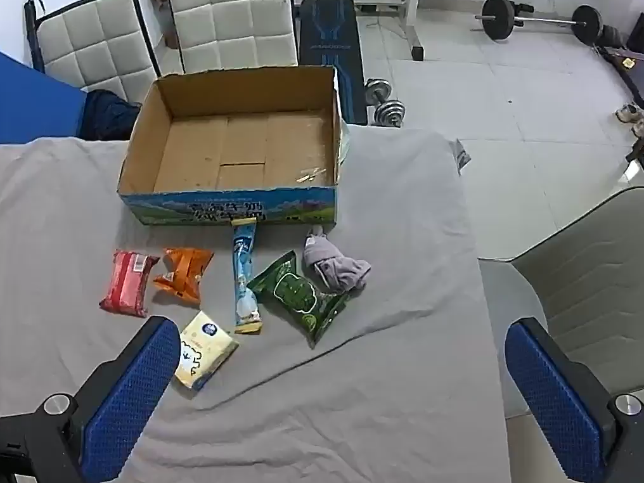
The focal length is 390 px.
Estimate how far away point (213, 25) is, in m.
1.043
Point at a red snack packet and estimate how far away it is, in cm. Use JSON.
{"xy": [132, 268], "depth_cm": 49.7}
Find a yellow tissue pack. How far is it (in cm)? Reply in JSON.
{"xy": [206, 345], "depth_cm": 43.3}
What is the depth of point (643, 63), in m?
2.027
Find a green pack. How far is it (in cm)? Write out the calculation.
Location: (280, 282)
Opposite edges: (270, 265), (331, 321)
Size in the image = sqrt((331 - 270)**2 + (321 - 265)**2) = 83 px
Actual size ~ 10.9 cm
Depth = focal length * actual size / size in the image = 390 * 10.9 / 83 = 51.2 cm
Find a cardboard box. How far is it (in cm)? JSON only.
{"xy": [224, 145], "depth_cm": 64.1}
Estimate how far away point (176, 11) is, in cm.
97.4
